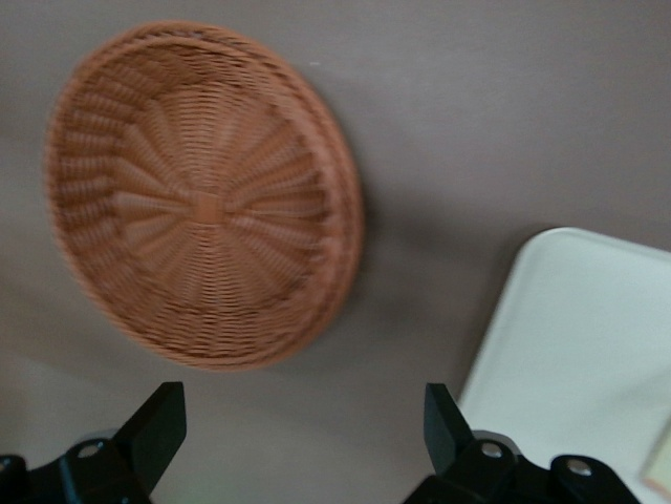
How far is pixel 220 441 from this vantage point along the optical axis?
0.476 m

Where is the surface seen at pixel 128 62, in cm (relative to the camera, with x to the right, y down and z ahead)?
(-16.7, -15.5, 32.2)

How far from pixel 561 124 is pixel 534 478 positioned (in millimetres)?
291

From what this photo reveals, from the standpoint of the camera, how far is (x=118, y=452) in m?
0.107

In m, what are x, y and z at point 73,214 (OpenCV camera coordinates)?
(-0.249, -0.040, 0.380)

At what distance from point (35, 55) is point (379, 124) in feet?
1.116

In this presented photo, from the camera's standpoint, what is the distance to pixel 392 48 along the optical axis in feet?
1.056

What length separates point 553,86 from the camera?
0.306 meters

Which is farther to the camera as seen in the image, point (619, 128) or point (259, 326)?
point (259, 326)

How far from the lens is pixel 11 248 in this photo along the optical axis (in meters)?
0.464

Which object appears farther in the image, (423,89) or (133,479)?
(423,89)

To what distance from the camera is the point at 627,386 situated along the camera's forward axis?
35.4 centimetres

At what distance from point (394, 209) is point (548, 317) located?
0.163m

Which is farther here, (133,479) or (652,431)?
(652,431)

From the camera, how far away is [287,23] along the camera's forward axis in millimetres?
332

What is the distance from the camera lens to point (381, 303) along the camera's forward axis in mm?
384

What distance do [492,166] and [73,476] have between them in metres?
0.326

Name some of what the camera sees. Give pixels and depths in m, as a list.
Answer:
- basket [199, 201]: 0.381 m
